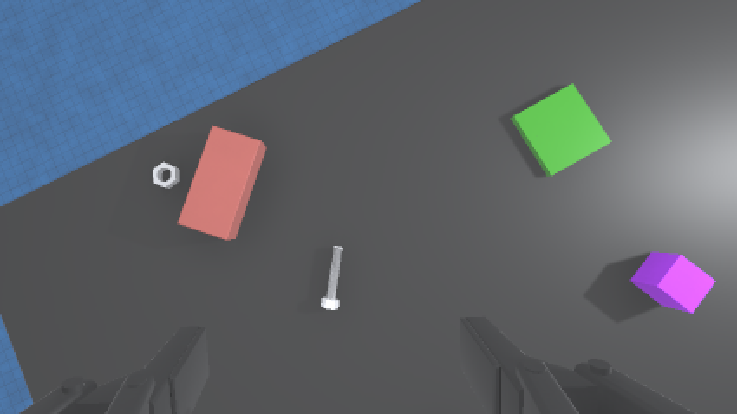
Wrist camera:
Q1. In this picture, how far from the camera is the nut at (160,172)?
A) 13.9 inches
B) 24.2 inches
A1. A

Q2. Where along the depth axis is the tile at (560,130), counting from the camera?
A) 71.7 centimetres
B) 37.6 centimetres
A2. B

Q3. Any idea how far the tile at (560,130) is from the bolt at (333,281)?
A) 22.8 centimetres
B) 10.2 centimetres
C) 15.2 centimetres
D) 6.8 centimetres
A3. A

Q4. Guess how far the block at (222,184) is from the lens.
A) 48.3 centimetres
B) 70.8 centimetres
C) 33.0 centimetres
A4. C

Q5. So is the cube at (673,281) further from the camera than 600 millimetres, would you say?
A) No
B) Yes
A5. A

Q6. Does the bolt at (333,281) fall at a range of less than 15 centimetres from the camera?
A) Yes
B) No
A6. B

